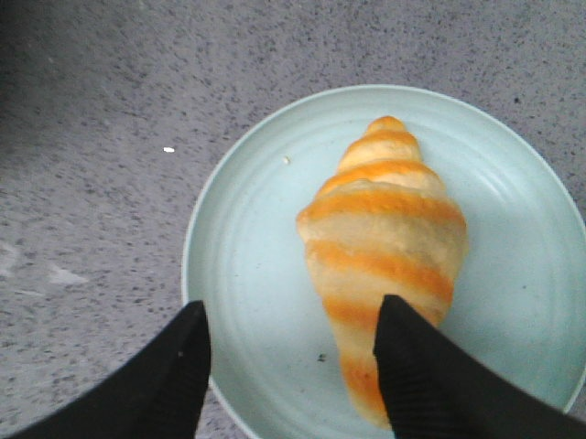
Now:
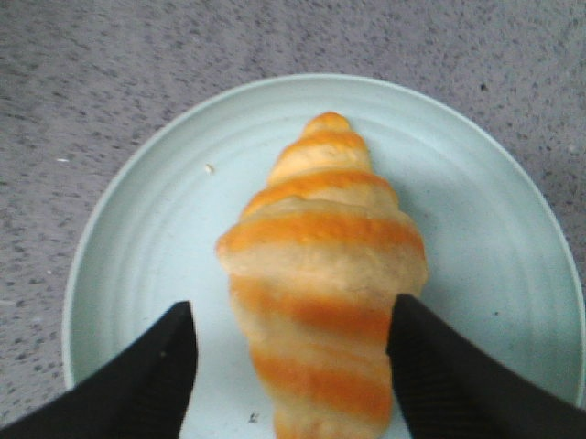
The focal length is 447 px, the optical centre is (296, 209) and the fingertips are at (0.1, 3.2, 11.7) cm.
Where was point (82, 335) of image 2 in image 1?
[193, 283]
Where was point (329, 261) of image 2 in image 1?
[393, 227]
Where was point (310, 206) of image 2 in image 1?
[378, 185]
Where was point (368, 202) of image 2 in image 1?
[422, 186]
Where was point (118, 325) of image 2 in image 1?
[217, 278]
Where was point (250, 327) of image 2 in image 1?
[326, 280]
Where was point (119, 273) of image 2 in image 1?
[217, 240]
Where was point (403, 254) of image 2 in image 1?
[450, 227]
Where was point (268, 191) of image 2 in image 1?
[340, 176]
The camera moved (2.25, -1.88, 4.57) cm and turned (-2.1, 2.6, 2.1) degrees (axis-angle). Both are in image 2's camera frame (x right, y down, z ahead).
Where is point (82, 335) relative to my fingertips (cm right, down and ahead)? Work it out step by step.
In image 1: (193, 283)
Lens distortion: small
With the camera's turn undone = (193, 283) rotated by (2.1, -2.6, -2.1) degrees = (175, 271)
Shift in x = 175 - 82 = 93 px
Pixels from centre = 175 - 296 = -121 px
Depth = (focal length * move right - pixels from centre * move ahead) / shift = (447 * 2.25 - (-121) * 4.57) / 93 = (1005.75 - (-552.97)) / 93 = 1558.72 / 93 = 16.8 cm
Right of the camera = (x - centre x) * depth / focal length = (82 - 296) * 16.8 / 447 = -8.0 cm
Down from the camera = (y - centre y) * depth / focal length = (335 - 209) * 16.8 / 447 = 4.7 cm
From the fingertips = (right, down, depth) - fingertips = (-8.0, 4.7, 16.8) - (0.1, 3.2, 11.7) = (-8.1, 1.5, 5.1) cm
Would the fingertips close on that exact spot? no
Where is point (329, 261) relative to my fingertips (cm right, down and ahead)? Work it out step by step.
In image 1: (393, 227)
Lens distortion: small
With the camera's turn undone = (393, 227) rotated by (2.1, -2.6, -2.1) degrees = (372, 207)
Shift in y = 207 - 261 = -54 px
Pixels from centre = 207 - 209 = -2 px
Depth = (focal length * move down - pixels from centre * move ahead) / shift = (447 * (-1.88) - (-2) * 4.57) / (-54) = (-840.36 - (-9.14)) / (-54) = -831.22 / (-54) = 15.4 cm
Right of the camera = (x - centre x) * depth / focal length = (329 - 296) * 15.4 / 447 = 1.1 cm
Down from the camera = (y - centre y) * depth / focal length = (261 - 209) * 15.4 / 447 = 1.8 cm
From the fingertips = (right, down, depth) - fingertips = (1.1, 1.8, 15.4) - (0.1, 3.2, 11.7) = (1.0, -1.4, 3.7) cm
Would the fingertips close on that exact spot? no
